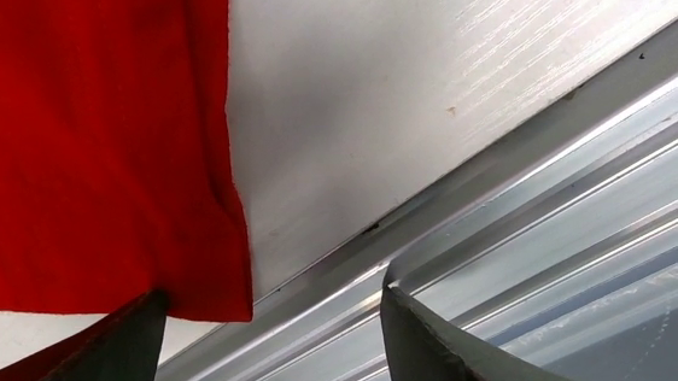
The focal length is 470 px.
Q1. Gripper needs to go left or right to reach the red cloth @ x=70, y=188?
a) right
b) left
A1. b

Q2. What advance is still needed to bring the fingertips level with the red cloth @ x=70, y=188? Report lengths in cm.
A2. 0.7 cm

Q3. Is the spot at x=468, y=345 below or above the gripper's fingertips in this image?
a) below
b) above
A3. a

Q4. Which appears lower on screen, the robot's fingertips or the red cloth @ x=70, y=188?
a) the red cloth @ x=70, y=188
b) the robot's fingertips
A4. b

